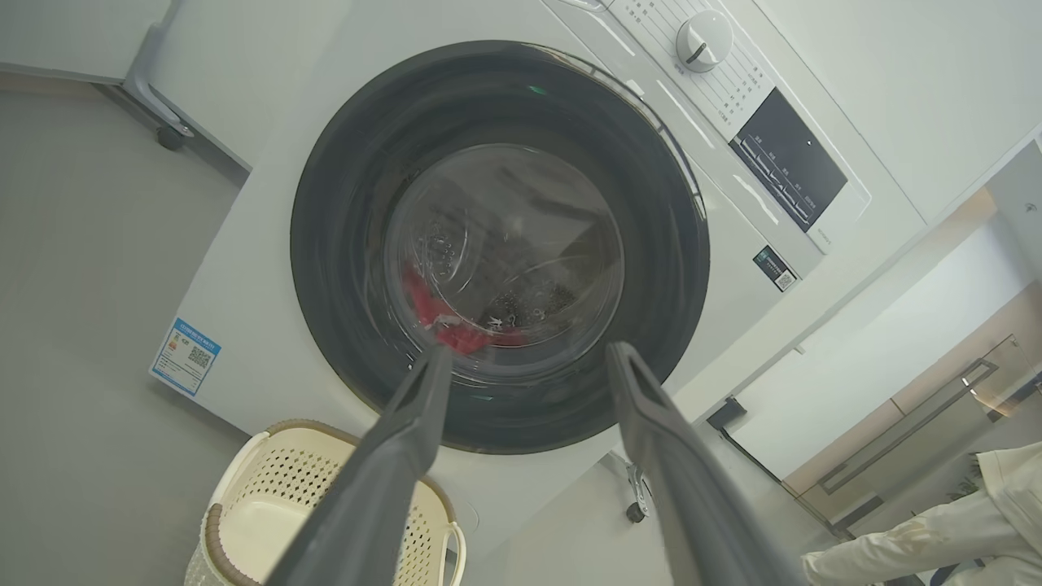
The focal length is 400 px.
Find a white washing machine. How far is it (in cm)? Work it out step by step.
Position in the image: (533, 184)
Edge pixels: (295, 102), (712, 359)
Apparent span = √((712 − 295)² + (359 − 102)²) = 490 px
True span ≈ 48.2 cm
Distance from the camera = focal length × true span / apparent span = 400 × 48.2 / 490 = 39.3 cm
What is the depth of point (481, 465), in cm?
49.4
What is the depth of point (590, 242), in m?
0.392
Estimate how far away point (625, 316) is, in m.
0.404
